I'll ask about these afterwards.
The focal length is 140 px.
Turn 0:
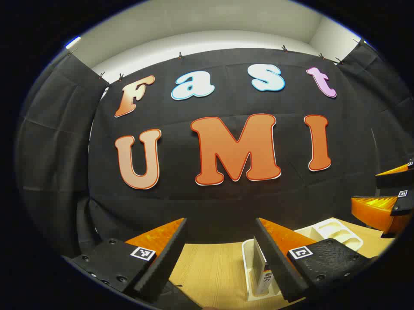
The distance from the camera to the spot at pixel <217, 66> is 24.7 in.
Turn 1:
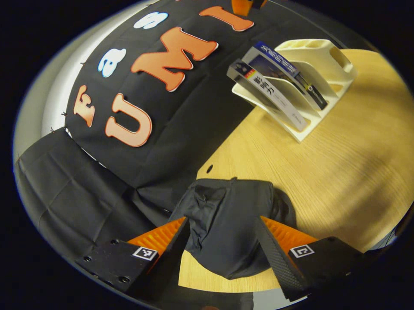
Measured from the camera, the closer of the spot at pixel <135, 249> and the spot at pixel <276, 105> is the spot at pixel <135, 249>.
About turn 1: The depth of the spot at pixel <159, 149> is 32.8 in.
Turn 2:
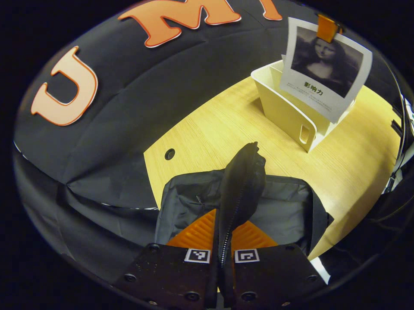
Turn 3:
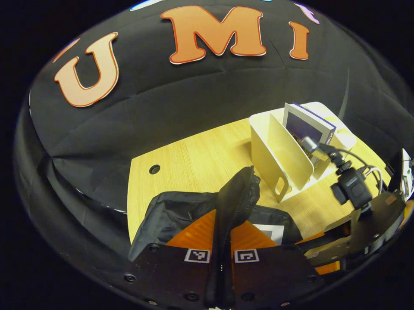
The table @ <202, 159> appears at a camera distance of 22.0 in.
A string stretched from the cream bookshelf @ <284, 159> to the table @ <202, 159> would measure 12.4 in.
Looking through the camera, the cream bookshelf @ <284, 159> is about 15.8 in away.
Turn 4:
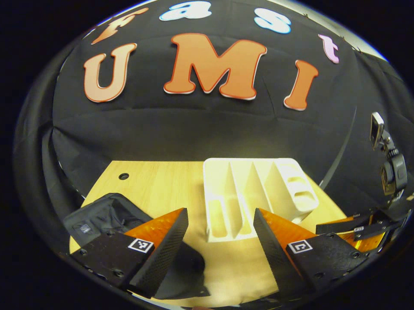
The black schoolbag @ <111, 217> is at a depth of 13.2 in.
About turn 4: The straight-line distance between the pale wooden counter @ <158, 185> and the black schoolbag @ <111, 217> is 10.9 in.
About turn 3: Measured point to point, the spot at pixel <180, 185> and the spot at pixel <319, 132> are 18.9 in apart.
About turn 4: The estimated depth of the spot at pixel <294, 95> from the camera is 19.1 in.
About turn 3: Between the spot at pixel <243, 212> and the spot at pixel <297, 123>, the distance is 13.4 in.
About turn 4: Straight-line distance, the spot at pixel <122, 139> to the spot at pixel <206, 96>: 19.5 in.
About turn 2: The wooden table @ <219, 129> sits 20.3 in from the camera.
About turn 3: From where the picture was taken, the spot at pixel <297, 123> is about 12.3 in away.
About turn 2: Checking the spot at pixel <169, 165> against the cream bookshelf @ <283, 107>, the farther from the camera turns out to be the spot at pixel <169, 165>.
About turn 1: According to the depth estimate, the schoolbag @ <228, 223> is 11.2 in from the camera.
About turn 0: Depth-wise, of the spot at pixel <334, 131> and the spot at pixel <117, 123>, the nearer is the spot at pixel <334, 131>.
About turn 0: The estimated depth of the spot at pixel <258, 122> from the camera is 22.3 in.
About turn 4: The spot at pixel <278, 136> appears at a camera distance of 25.5 in.
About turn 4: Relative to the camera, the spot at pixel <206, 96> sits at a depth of 20.3 in.
